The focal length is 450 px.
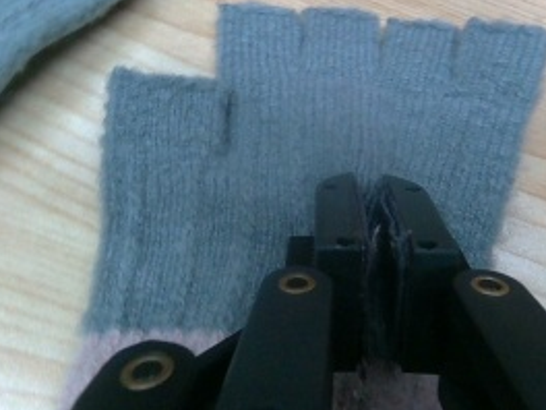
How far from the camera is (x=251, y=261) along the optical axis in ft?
0.300

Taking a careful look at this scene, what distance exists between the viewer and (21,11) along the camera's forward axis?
0.129 metres

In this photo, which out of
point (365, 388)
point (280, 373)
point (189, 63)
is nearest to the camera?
point (280, 373)

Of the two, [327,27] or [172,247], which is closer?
[172,247]

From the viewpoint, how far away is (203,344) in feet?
0.282

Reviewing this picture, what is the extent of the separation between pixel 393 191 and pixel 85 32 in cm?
10.8

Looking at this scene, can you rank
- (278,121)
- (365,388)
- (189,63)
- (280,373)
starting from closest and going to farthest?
(280,373), (365,388), (278,121), (189,63)

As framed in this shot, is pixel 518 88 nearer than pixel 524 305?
No

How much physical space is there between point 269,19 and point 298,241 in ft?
0.220

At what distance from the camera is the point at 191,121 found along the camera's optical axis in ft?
0.331

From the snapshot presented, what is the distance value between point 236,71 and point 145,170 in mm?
34

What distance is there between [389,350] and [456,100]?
0.203 feet

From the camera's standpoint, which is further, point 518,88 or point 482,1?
point 482,1

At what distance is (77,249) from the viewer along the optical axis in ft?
0.376

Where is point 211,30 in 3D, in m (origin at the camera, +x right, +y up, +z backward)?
(-0.019, 0.055, -0.142)

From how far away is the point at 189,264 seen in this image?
91 millimetres

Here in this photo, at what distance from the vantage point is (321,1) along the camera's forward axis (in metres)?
0.147

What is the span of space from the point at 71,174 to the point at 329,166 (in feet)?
0.226

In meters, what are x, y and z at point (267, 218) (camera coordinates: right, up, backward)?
(-0.001, -0.003, -0.094)

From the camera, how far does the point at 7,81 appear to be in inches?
4.99

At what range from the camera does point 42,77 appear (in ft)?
0.439

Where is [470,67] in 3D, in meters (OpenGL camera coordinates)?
(0.050, 0.035, -0.109)

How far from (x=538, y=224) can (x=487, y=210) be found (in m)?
0.033
